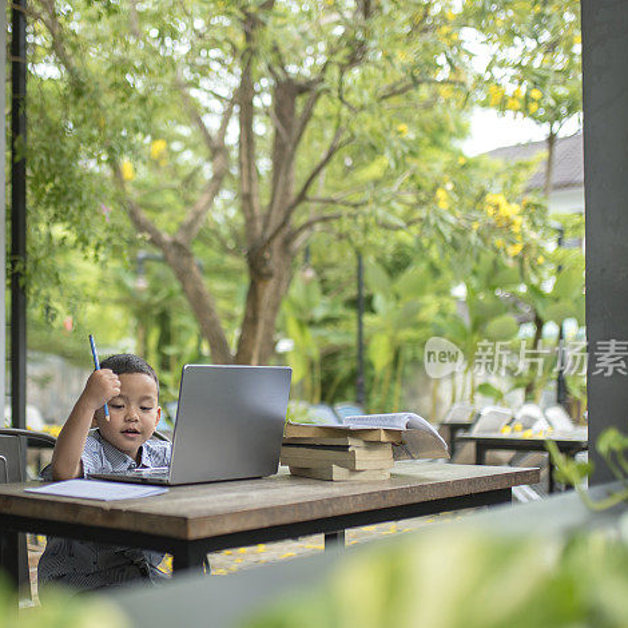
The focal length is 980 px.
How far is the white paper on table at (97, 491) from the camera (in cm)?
212.1
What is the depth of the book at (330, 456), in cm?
241.0
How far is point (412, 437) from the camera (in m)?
2.482
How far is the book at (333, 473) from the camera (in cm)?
239.1
